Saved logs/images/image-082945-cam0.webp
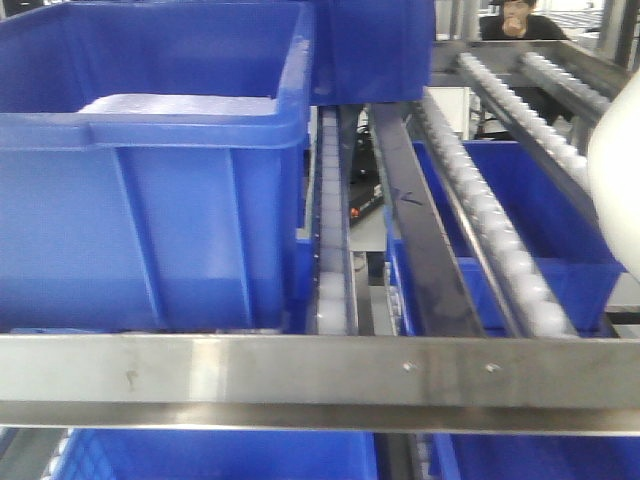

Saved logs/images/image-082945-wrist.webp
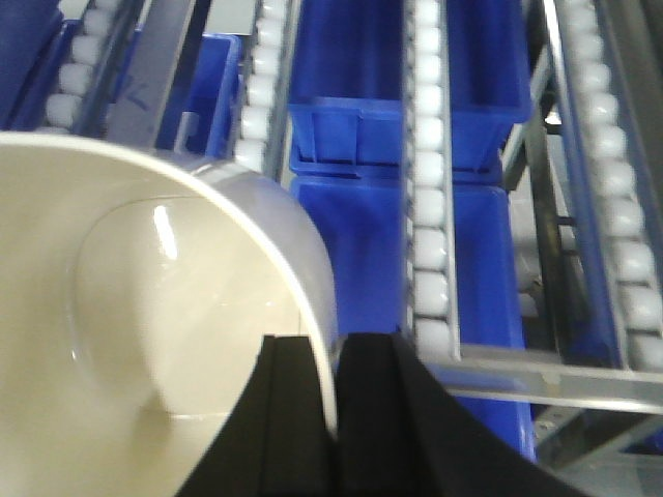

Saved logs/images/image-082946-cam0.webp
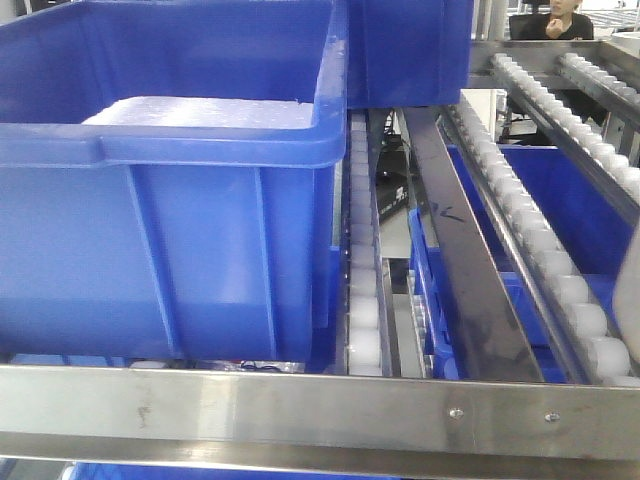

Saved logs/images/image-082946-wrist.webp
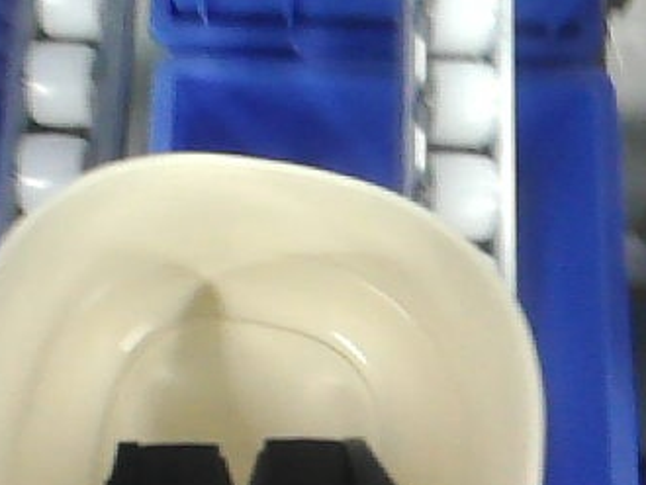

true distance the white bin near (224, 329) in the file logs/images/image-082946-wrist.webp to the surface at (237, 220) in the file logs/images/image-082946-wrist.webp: 44 millimeters.
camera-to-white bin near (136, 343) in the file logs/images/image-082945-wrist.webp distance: 175 millimeters.
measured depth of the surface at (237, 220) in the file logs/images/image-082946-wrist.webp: 244 millimeters.
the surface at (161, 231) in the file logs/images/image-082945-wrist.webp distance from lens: 173 millimeters.
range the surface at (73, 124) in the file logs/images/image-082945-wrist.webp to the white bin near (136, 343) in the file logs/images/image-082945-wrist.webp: 333 millimeters.
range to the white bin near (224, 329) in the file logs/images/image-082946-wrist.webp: 275 millimeters.
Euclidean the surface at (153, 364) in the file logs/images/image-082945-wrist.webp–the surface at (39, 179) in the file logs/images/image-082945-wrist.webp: 75 millimeters.
